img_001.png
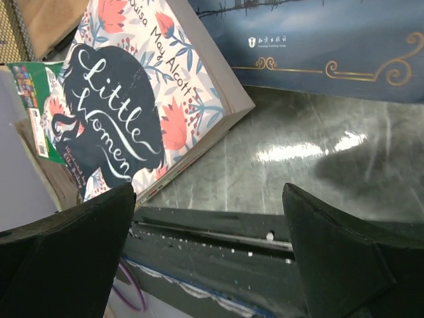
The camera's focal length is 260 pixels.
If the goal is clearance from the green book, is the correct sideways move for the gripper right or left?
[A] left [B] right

[B]

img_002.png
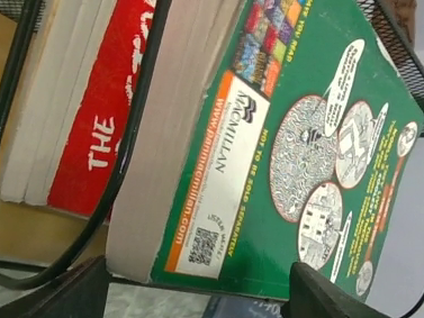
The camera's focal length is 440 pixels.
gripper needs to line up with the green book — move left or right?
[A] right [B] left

[A]

